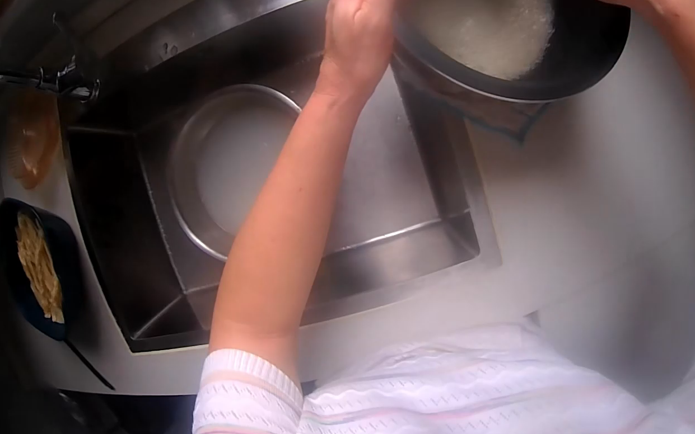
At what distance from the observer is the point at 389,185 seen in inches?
22.03

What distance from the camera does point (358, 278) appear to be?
603 millimetres

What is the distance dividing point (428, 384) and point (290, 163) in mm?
196

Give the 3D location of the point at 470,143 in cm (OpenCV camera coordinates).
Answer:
(13.8, -8.3, 36.5)

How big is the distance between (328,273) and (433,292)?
260 mm

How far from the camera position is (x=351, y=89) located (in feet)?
0.733

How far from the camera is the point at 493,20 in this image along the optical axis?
1.009 feet

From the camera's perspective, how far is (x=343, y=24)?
0.654 ft

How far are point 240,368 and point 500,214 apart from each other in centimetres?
31.9

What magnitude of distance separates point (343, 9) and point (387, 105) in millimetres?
348

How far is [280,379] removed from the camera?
0.774 ft

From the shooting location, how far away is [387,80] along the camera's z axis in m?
0.533

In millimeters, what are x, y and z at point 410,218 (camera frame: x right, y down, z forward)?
(102, 3, 560)

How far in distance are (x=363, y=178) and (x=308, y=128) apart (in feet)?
1.093

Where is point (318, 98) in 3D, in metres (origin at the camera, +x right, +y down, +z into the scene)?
(-0.023, -0.084, 0.235)

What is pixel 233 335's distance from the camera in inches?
9.99

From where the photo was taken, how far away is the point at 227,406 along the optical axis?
7.94 inches

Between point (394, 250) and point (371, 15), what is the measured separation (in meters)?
0.429
